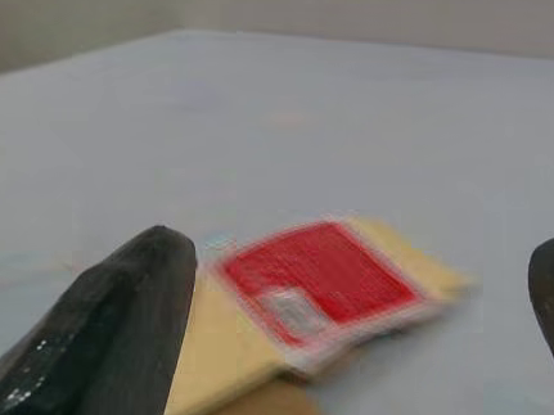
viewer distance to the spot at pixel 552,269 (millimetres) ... 90
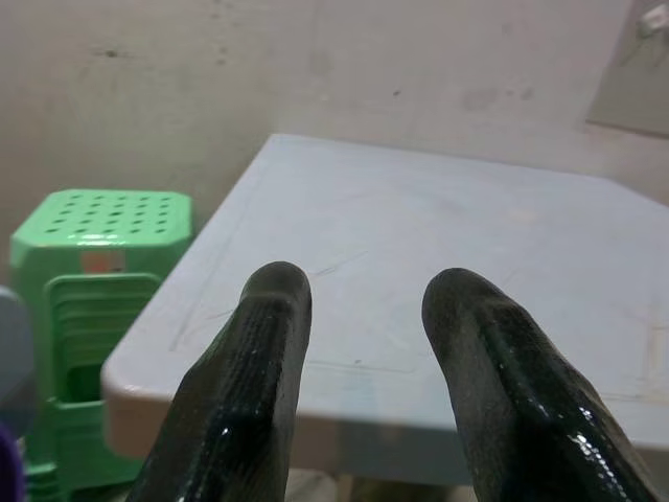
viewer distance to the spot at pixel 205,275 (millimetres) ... 311
